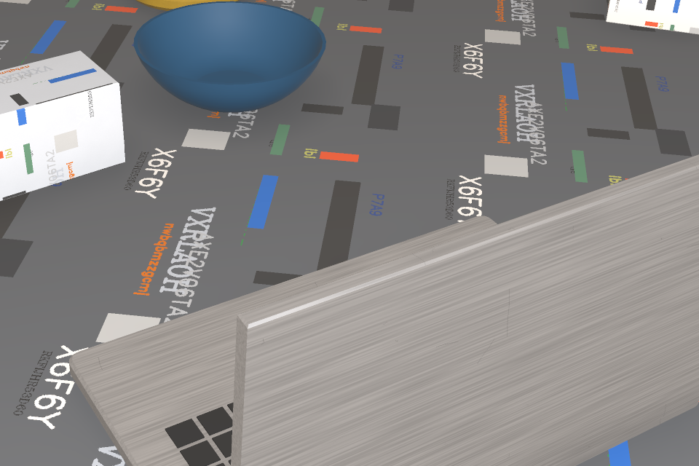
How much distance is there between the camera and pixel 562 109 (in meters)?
0.962

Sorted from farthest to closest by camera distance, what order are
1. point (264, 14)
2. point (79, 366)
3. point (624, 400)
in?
point (264, 14)
point (79, 366)
point (624, 400)

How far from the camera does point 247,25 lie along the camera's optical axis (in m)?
1.000

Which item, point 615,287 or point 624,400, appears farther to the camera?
point 624,400

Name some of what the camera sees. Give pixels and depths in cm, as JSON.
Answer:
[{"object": "bowl", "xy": [230, 54], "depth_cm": 99.7}]

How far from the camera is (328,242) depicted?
788 millimetres

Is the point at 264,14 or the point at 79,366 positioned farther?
the point at 264,14

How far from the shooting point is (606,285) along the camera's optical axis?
519mm

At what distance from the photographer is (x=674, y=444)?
0.641m

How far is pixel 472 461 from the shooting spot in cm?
55.1

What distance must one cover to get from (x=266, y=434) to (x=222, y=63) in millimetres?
600

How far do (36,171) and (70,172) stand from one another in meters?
0.028

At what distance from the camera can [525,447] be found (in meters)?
0.573

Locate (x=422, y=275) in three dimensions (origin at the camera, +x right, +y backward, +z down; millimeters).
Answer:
(28, -436, 16)

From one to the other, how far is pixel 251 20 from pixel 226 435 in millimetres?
488

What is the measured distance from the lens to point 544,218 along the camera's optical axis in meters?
0.462

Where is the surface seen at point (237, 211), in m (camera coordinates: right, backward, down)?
(-0.081, -0.814, -0.015)

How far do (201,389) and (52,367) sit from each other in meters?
0.097
